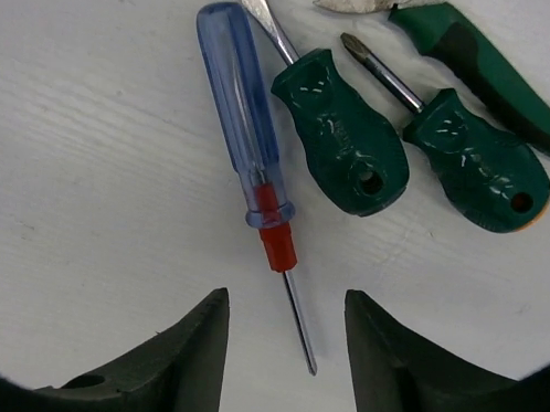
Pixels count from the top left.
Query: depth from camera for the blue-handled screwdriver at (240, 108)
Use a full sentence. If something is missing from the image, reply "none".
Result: From where the picture was taken, the blue-handled screwdriver at (240, 108) is about 15.8 cm away.
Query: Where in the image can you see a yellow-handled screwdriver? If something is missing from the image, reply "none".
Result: none
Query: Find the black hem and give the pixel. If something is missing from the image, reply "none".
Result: none
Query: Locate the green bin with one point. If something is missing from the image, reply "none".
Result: none
